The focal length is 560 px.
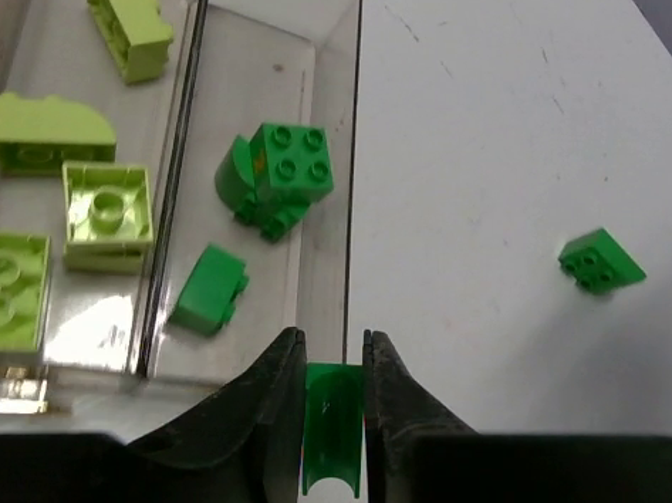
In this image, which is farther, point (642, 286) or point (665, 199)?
point (665, 199)

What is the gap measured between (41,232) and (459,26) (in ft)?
1.038

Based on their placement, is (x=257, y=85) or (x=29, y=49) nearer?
(x=29, y=49)

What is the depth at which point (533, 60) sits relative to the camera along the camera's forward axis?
438 millimetres

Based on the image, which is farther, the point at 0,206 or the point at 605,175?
the point at 605,175

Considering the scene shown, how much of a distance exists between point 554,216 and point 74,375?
31.9 centimetres

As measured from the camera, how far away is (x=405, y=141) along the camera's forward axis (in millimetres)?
358

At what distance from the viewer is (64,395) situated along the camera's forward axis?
9.32 inches

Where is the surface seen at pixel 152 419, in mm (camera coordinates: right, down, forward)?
(-82, 75, 247)

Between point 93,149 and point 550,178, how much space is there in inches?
12.01

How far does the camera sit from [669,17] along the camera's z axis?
558 mm

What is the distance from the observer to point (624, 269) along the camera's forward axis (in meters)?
0.358

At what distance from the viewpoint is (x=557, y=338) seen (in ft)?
1.178

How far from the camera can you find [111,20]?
0.924 ft

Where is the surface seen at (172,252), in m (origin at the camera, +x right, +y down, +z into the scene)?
(-0.079, 0.001, 0.274)

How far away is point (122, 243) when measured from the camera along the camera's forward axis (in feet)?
0.732

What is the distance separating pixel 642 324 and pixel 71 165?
382mm

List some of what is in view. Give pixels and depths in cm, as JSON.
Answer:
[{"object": "containers", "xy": [345, 147], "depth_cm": 27.0}, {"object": "stray green brick", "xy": [605, 263], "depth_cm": 35.7}, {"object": "dark green brick", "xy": [333, 431], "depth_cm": 13.1}, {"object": "pale legos", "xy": [107, 205], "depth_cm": 22.8}]
